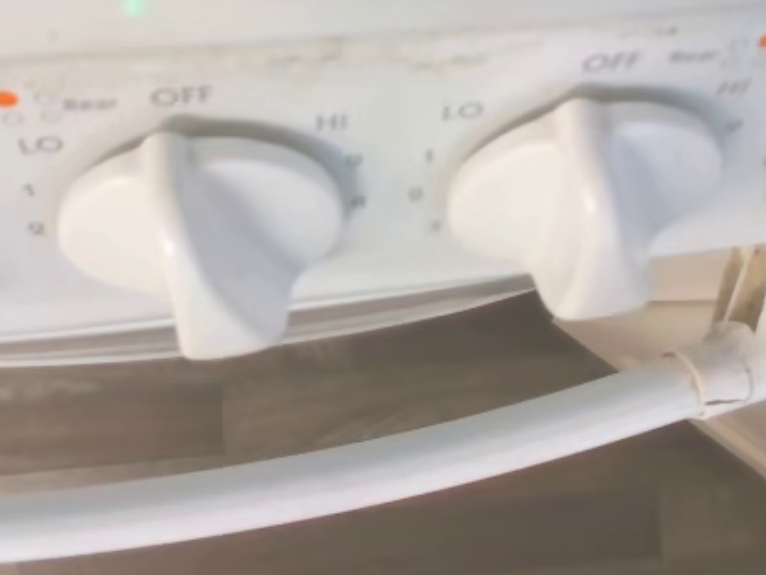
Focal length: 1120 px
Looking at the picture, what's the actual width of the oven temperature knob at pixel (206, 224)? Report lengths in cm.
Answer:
4.0 cm.
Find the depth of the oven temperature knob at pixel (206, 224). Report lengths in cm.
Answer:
18.4 cm.
